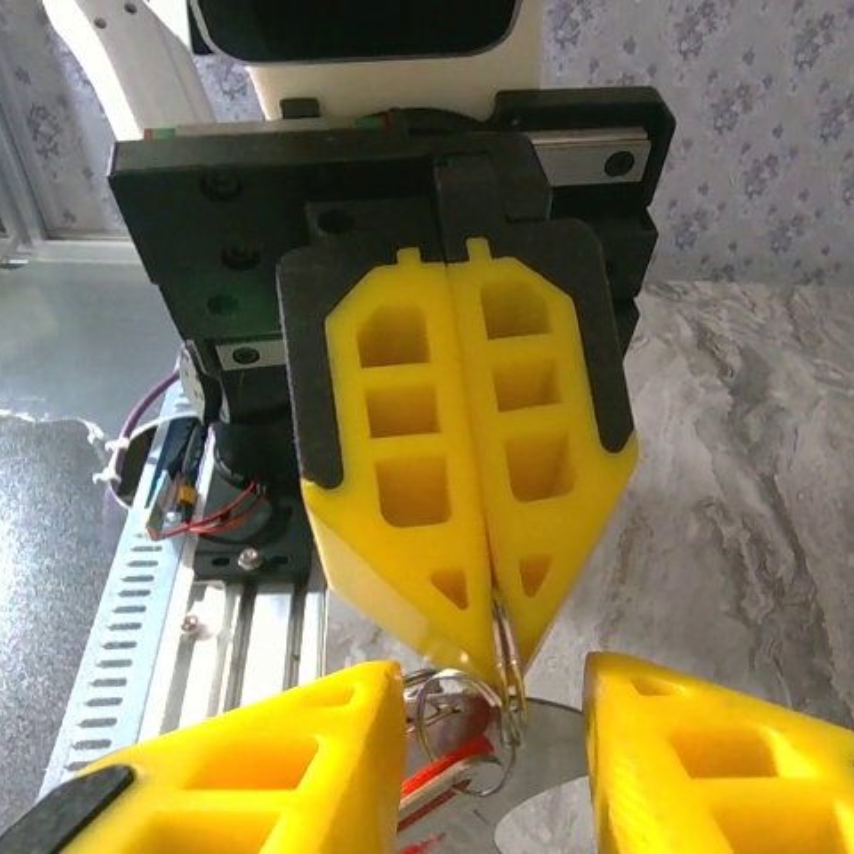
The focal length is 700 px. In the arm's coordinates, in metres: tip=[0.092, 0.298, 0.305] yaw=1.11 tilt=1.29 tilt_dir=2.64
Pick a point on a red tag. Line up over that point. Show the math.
Red tag: pixel (461, 753)
Where the gripper would land: (495, 693)
Error right in the picture ≈ -0.001 m
Error up in the picture ≈ 0.003 m
Picture right, in the arm's axes = (cos(yaw), sin(yaw)) = (cos(1.11), sin(1.11)) = (0.445, 0.896)
Picture up, in the arm's axes = (-sin(yaw), cos(yaw)) = (-0.896, 0.445)
Move = error right · picture right + error up · picture up = -0.001 · (0.445, 0.896) + 0.003 · (-0.896, 0.445) = (-0.003, 0.000) m
Goal = tip + move = (0.092, 0.298) + (-0.003, 0.000) = (0.089, 0.298) m
Length of the move = √((-0.003)² + 0.000²) = 0.003 m
Lined up before the move (within 0.02 m)? 0.003 < 0.02, so yes
